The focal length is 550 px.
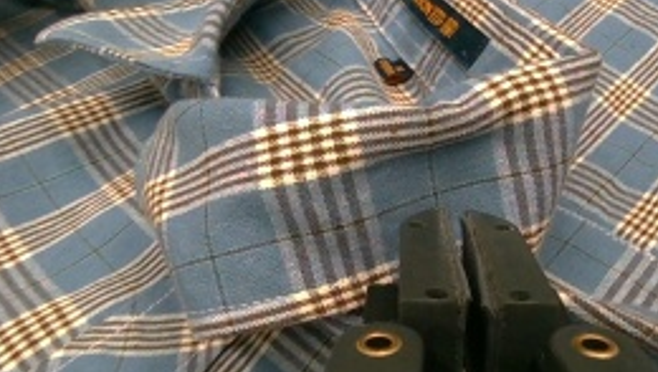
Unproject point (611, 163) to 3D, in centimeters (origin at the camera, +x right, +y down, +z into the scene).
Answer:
(8.6, -0.7, 15.8)

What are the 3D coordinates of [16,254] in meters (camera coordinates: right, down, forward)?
(-0.085, 0.019, 0.164)

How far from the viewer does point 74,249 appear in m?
0.162

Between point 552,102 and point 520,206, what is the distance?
24 millimetres

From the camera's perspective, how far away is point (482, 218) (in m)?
0.101

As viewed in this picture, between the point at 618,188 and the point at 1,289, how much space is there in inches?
6.76

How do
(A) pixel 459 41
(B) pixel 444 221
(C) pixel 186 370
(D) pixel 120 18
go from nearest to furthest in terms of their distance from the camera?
(B) pixel 444 221, (C) pixel 186 370, (A) pixel 459 41, (D) pixel 120 18

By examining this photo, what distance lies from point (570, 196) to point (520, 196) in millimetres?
41

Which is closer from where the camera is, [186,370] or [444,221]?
[444,221]

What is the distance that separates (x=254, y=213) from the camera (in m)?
0.100

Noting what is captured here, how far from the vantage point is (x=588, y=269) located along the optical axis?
0.134 metres

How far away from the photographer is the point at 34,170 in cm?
18.6

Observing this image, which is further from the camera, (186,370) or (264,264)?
(186,370)

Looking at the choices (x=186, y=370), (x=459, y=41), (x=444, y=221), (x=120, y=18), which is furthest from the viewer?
(x=120, y=18)

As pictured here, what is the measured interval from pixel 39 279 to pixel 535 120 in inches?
5.26

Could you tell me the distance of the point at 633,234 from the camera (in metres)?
0.141

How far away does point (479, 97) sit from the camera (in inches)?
4.23

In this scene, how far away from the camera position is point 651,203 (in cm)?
14.5

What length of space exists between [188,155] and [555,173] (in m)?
0.080

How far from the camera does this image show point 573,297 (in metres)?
0.123

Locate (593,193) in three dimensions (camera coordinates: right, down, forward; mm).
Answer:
(77, 2, 152)

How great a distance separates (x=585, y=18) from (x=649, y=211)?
0.091m

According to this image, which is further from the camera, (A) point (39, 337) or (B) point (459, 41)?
(B) point (459, 41)
